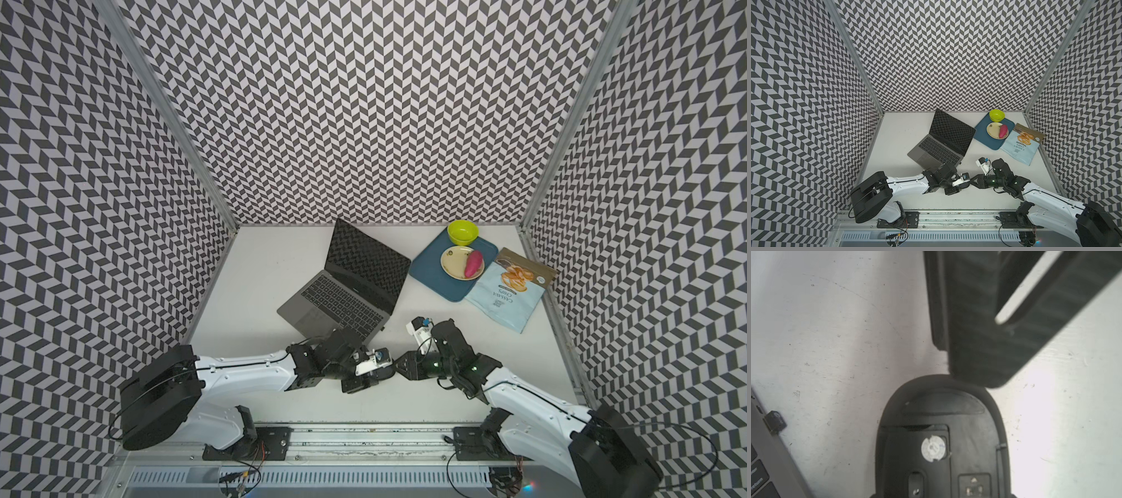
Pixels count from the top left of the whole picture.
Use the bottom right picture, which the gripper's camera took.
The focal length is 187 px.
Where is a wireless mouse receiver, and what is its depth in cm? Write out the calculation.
Position in the image: (774, 422)
Edges: (769, 412), (780, 432)
Span in pixels = sqrt((780 - 769)**2 + (432 - 412)**2) = 23 px
True span ~ 1.6 cm
Depth = focal length * true span / span in pixels = 187 * 1.6 / 23 = 13.0 cm
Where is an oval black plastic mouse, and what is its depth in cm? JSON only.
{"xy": [941, 460], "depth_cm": 8.7}
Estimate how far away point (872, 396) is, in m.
0.143
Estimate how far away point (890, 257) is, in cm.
16.8
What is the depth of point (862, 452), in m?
0.135
